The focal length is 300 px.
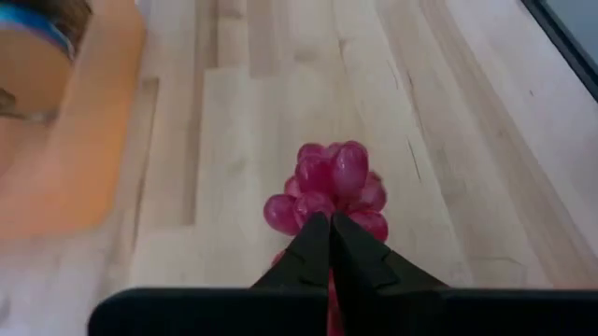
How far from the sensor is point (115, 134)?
244 mm

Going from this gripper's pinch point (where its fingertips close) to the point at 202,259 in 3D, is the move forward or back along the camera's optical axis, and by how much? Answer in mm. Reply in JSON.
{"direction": "forward", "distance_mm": 95}

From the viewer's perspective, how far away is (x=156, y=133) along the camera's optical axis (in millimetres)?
260

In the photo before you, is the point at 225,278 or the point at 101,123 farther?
the point at 101,123

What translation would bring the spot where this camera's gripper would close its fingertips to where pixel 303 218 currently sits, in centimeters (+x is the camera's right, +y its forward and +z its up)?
(-1.0, 0.8, 0.0)

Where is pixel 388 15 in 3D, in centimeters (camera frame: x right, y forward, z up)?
(8.8, 30.4, 15.7)

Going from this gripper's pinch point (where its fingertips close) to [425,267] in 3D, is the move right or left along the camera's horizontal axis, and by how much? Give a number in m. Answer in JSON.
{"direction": "right", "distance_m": 0.068}

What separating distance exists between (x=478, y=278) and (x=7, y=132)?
1.315 feet

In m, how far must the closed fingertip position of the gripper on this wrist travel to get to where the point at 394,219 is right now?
0.111

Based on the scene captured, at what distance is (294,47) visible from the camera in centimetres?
29.4

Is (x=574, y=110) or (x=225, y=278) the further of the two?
(x=574, y=110)

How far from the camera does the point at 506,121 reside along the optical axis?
23.4 cm

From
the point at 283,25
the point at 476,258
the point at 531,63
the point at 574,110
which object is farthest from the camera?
the point at 283,25

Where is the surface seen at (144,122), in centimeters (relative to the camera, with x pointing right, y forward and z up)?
(-13.9, 26.6, 4.3)

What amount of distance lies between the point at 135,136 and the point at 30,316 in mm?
144

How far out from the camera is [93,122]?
21.5 centimetres

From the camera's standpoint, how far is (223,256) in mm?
205

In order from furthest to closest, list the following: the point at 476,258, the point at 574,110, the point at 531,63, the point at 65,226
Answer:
the point at 531,63 → the point at 574,110 → the point at 65,226 → the point at 476,258

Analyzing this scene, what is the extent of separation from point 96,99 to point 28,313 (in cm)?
15.1

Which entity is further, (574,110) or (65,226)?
(574,110)

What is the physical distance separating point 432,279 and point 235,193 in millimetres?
181

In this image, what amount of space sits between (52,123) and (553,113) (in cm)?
42.7

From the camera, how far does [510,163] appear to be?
217 millimetres

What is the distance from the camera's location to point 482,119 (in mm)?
237

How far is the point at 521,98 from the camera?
24.3 cm

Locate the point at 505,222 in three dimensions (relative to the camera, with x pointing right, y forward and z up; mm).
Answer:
(135, 198, -34)

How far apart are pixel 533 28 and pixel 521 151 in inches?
5.58
